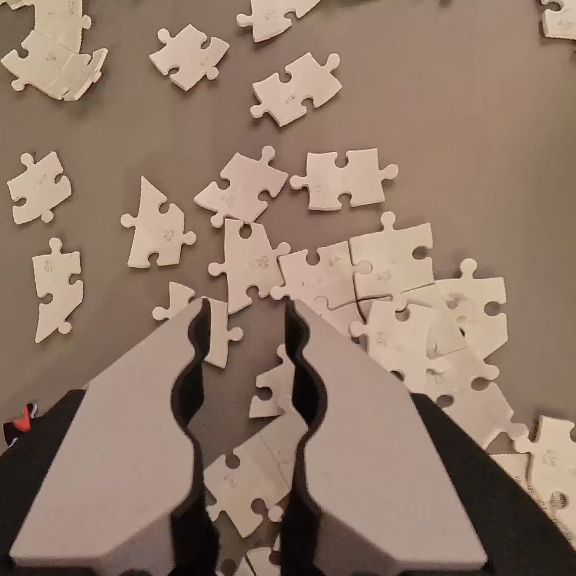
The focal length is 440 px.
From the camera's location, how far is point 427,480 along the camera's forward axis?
0.074 metres

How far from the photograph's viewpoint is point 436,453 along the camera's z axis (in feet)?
0.260

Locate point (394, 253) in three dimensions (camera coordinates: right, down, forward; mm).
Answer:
(40, -11, 179)

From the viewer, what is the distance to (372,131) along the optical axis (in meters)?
0.198

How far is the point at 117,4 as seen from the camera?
0.235m

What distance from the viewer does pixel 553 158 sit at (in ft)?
0.606

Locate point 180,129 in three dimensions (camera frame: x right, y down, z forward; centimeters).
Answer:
(-5.1, -6.9, 21.0)

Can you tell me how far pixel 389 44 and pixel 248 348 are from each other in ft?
0.467

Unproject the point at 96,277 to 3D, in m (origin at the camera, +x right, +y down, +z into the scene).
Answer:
(-0.087, -0.003, 0.193)

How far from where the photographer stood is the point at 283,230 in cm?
18.9

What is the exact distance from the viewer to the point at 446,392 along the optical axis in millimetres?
161

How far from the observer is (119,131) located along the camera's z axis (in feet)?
0.701

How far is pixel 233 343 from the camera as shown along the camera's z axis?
0.177 metres
